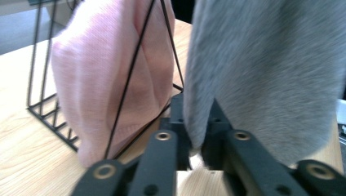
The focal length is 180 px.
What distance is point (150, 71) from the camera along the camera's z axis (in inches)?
8.10

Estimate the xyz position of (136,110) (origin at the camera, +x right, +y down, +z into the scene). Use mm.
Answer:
(-42, 14, 205)

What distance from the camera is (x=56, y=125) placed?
0.246 m

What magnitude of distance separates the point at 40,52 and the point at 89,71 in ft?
1.088

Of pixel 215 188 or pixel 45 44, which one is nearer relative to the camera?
pixel 215 188

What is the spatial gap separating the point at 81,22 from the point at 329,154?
0.363 meters

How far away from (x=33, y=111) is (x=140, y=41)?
0.700 feet

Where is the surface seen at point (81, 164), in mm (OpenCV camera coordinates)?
(-109, 80, 211)

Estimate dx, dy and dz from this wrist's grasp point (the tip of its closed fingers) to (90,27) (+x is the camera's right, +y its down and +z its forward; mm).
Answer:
(-64, -54, 4)

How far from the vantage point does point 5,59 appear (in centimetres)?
33.6

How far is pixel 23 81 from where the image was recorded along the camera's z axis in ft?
0.991

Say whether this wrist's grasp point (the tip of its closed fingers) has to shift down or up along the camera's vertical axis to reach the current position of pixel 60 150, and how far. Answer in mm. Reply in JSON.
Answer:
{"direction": "down", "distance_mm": 59}

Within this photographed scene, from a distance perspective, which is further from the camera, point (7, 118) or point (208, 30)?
point (7, 118)

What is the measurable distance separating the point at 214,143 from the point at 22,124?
0.282m

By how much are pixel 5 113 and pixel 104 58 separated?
23.7cm

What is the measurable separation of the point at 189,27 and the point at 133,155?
440mm

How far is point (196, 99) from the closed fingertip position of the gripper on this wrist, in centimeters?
3.9

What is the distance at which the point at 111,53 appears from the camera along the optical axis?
124mm

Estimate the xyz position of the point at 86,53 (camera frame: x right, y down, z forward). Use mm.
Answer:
(-59, -31, 121)

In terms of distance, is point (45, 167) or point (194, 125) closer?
point (194, 125)

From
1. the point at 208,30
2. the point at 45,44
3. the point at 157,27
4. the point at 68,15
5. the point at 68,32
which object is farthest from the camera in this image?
the point at 68,15

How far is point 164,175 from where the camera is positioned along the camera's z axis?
1.98 inches

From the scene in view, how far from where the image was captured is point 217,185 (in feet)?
0.710

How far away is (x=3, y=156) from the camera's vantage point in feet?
0.693

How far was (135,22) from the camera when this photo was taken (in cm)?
14.6

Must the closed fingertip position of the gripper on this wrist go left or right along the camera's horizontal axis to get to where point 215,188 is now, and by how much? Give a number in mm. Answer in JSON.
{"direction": "right", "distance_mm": 41}

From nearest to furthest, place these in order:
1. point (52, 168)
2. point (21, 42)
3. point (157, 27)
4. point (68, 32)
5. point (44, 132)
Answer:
point (68, 32) < point (157, 27) < point (52, 168) < point (44, 132) < point (21, 42)
